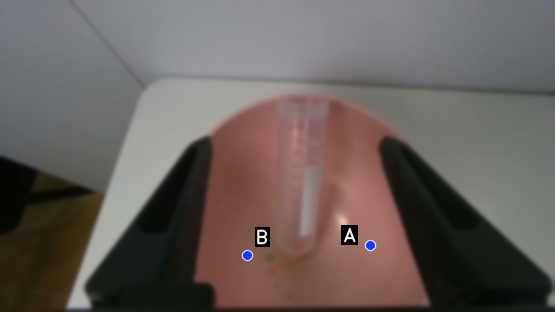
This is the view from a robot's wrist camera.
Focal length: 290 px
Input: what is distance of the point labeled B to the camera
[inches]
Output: Around 8.2 inches.
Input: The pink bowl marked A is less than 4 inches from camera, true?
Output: No.
